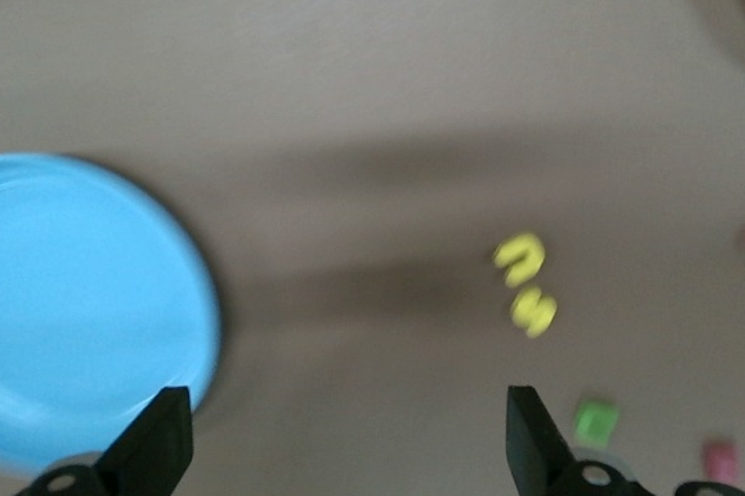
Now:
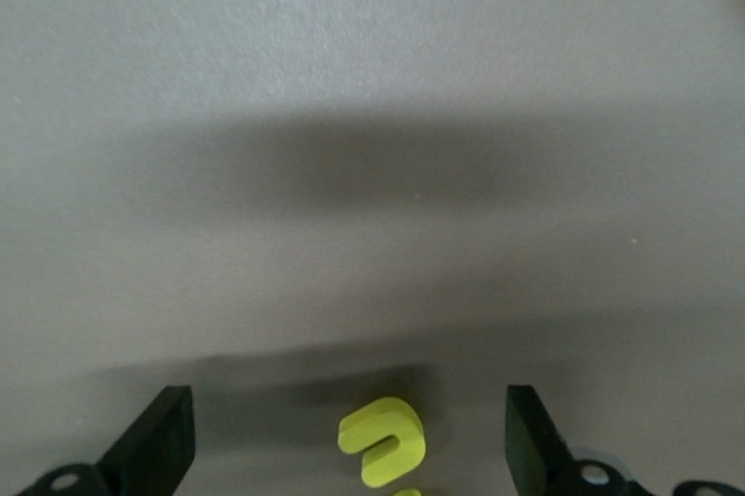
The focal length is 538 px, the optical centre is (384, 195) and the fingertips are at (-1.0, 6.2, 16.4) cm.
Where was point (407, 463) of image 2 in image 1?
[532, 271]
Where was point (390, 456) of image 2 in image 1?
[524, 265]
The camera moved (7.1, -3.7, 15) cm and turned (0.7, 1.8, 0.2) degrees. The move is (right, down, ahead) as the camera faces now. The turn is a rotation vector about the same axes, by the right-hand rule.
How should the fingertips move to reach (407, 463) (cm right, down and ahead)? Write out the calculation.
Match in image 1: (532, 271)
Lens distortion: small
Corrected for the turn = (532, 271) rotated by (-0.7, -1.8, -0.2) degrees = (514, 277)
Parallax in y = 277 - 463 = -186 px
Pixels from centre = 277 - 195 = 82 px
Depth = (focal length × move down - pixels from centre × move ahead) / parallax = (538 × (-3.7) - 82 × 15) / (-186) = (-1990.6 - 1230) / (-186) = -3220.6 / (-186) = 17.3 cm
Right of the camera = (x - centre x) × depth / focal length = (407 - 384) × 17.3 / 538 = 0.7 cm
Down from the camera = (y - centre y) × depth / focal length = (463 - 195) × 17.3 / 538 = 8.6 cm
From the fingertips = (right, down, depth) - fingertips = (0.7, 8.6, 17.3) - (-1.0, 6.2, 16.4) = (1.7, 2.4, 0.9) cm
If I closed now, would that point be between the fingertips? no
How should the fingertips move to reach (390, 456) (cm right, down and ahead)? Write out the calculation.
Match in image 1: (524, 265)
Lens distortion: small
Corrected for the turn = (524, 265) rotated by (-0.7, -1.8, -0.2) degrees = (507, 271)
Parallax in y = 271 - 456 = -185 px
Pixels from centre = 271 - 195 = 76 px
Depth = (focal length × move down - pixels from centre × move ahead) / parallax = (538 × (-3.7) - 76 × 15) / (-185) = (-1990.6 - 1140) / (-185) = -3130.6 / (-185) = 16.9 cm
Right of the camera = (x - centre x) × depth / focal length = (390 - 384) × 16.9 / 538 = 0.2 cm
Down from the camera = (y - centre y) × depth / focal length = (456 - 195) × 16.9 / 538 = 8.2 cm
From the fingertips = (right, down, depth) - fingertips = (0.2, 8.2, 16.9) - (-1.0, 6.2, 16.4) = (1.2, 2.0, 0.5) cm
If I closed now, would that point be between the fingertips? no
